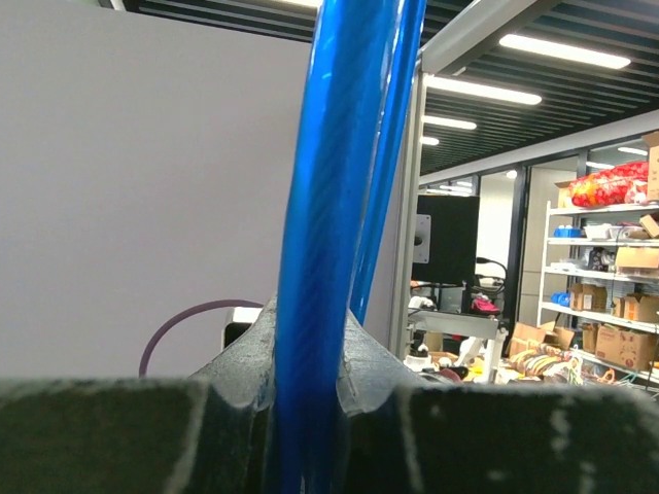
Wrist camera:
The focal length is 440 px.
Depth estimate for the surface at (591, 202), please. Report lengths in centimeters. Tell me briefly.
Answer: Maybe 421.0 cm.
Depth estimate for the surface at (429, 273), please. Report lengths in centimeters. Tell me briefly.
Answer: Maybe 103.1 cm.
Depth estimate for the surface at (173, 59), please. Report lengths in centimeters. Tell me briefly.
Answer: Maybe 77.0 cm.
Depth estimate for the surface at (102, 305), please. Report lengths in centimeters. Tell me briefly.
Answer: Maybe 76.0 cm.
